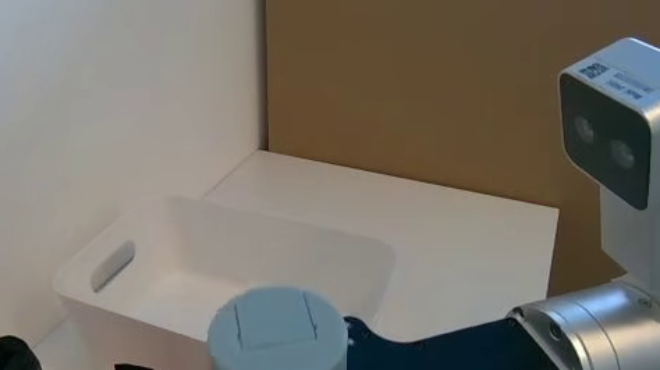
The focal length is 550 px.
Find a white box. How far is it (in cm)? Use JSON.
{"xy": [142, 292], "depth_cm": 66.1}
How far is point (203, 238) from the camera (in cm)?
65.5
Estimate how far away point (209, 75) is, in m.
0.802
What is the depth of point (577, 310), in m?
0.246
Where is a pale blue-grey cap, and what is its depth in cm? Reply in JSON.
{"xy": [279, 341], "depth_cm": 18.5}
